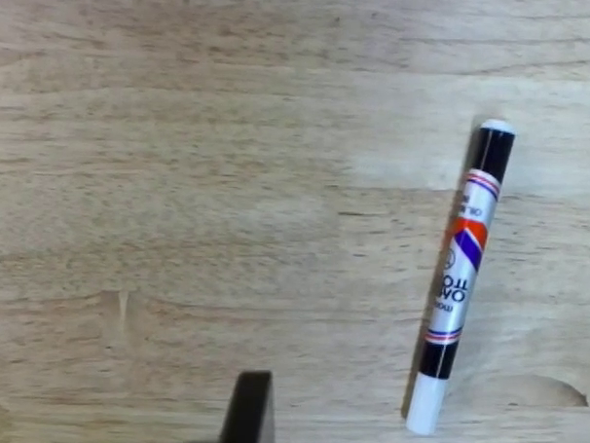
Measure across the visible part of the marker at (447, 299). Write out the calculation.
Real size ≈ 14.6 cm
Opposite edges: (412, 431), (497, 119)
Size in the image = √((497 - 412)² + (431 - 119)²) = 323 px
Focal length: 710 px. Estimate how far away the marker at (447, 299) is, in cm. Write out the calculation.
Depth = focal length · real size / size in the image = 710 · 14.6 / 323 = 32.1 cm
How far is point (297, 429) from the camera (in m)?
0.346
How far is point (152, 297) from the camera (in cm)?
32.9
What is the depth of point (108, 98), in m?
0.312
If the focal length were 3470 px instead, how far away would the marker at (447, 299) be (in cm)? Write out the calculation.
Depth = focal length · real size / size in the image = 3470 · 14.6 / 323 = 156.8 cm
